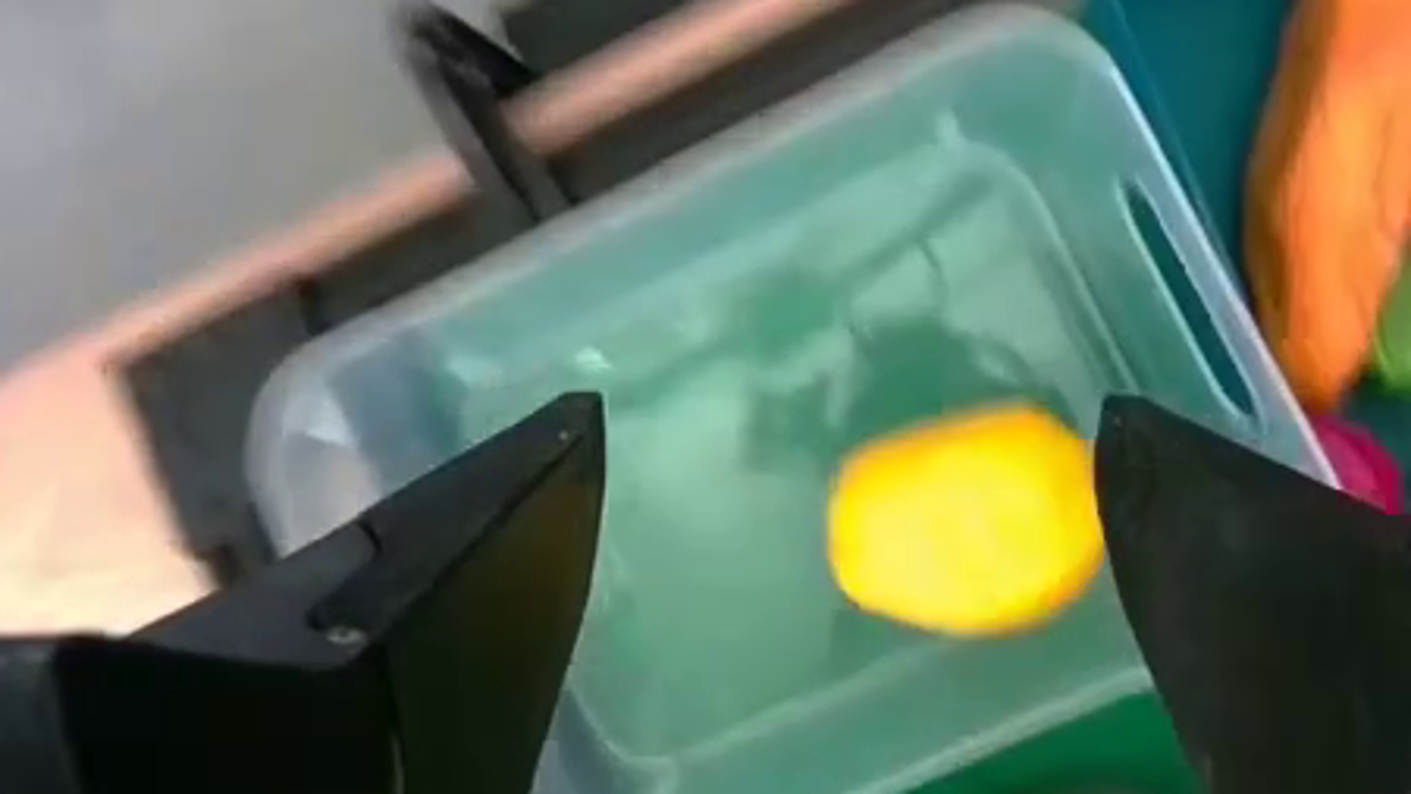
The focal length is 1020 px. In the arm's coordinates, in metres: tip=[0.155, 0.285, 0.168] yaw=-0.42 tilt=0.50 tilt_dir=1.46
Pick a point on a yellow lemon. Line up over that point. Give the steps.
Yellow lemon: at (964, 519)
Going straight down, the gripper lands at: (911, 406)
Gap right in the picture ≈ 0.014 m
Gap up in the picture ≈ -0.026 m
Picture right, in the arm's axes = (cos(yaw), sin(yaw)) = (cos(-0.42), sin(-0.42)) = (0.913, -0.408)
Picture up, in the arm's axes = (-sin(yaw), cos(yaw)) = (0.408, 0.913)
Move = gap right × picture right + gap up × picture up = 0.014 × (0.913, -0.408) + (-0.026) × (0.408, 0.913) = (0.002, -0.029) m
Target = tip + move = (0.155, 0.285) + (0.002, -0.029) = (0.157, 0.256) m
Length of the move = √(0.002² + (-0.029)²) = 0.029 m
Already lined up (within 0.02 m)? 0.029 ≥ 0.02, so no
